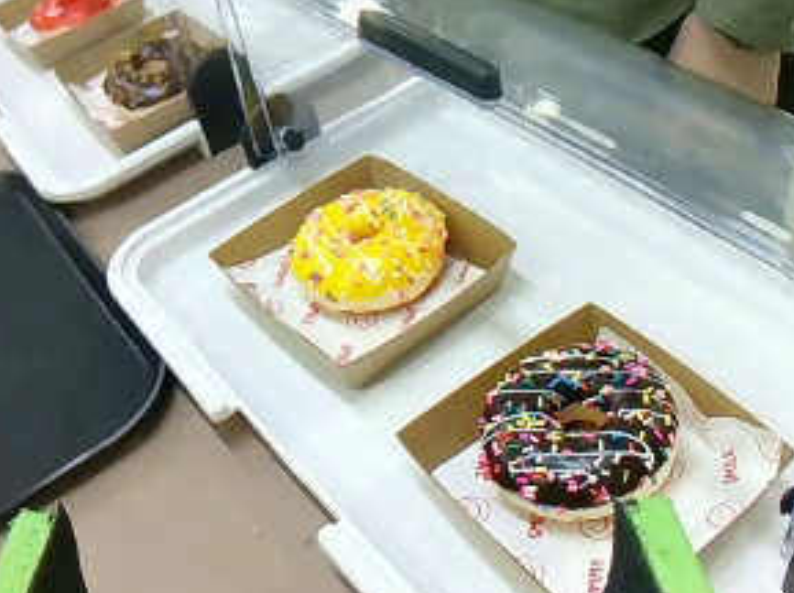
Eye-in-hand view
Say someone nudges the sprinkled chocolate donut at x=581, y=424 straight away from the middle of the picture. Would it slide right or left?
Answer:
right
Which way should the sprinkled chocolate donut at x=581, y=424 be pushed to move it toward the nearest side edge of the photo, right or left?
Answer:
right
